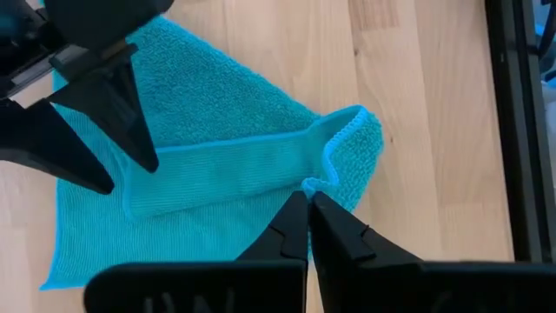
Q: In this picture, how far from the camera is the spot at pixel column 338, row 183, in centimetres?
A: 13.2 cm
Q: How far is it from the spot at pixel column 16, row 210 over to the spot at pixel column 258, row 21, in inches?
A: 9.9 in
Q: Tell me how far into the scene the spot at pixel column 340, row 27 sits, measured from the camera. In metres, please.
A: 0.208 m
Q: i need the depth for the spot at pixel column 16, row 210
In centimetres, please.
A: 23.2 cm
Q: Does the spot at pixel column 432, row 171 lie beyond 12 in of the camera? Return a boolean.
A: false
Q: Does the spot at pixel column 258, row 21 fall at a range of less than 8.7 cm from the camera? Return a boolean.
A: false
